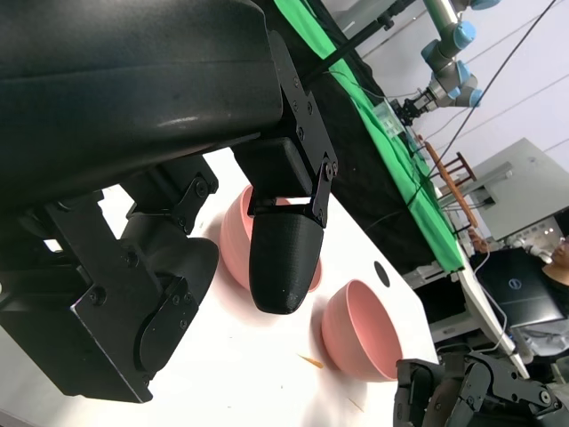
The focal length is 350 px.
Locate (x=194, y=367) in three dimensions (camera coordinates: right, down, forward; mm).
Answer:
(-67, 109, 248)

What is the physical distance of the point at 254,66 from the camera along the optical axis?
88 mm

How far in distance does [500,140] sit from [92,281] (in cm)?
240.0

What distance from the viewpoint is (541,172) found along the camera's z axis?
150.9cm

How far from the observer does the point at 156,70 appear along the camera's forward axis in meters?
0.07

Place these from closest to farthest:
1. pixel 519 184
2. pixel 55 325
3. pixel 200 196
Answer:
pixel 55 325 < pixel 200 196 < pixel 519 184

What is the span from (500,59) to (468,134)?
0.42 m

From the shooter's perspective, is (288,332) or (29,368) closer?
(29,368)

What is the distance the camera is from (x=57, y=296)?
0.08m

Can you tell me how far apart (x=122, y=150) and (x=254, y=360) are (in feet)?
0.89

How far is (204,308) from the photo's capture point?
28.4 centimetres

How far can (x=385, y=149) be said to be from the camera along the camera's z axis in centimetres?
105.2

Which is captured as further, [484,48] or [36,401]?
[484,48]

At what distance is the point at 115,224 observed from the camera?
258mm

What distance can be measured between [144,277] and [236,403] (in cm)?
21.0

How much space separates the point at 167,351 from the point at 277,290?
0.04m

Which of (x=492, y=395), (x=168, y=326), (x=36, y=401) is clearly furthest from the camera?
(x=492, y=395)

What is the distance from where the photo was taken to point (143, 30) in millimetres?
64

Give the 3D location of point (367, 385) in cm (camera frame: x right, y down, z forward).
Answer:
(9.6, 21.1, 42.9)

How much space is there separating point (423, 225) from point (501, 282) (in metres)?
0.72

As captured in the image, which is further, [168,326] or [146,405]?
[146,405]

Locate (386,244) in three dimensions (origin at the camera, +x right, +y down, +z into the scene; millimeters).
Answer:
(327, 104, 1193)

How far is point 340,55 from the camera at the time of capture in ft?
2.91
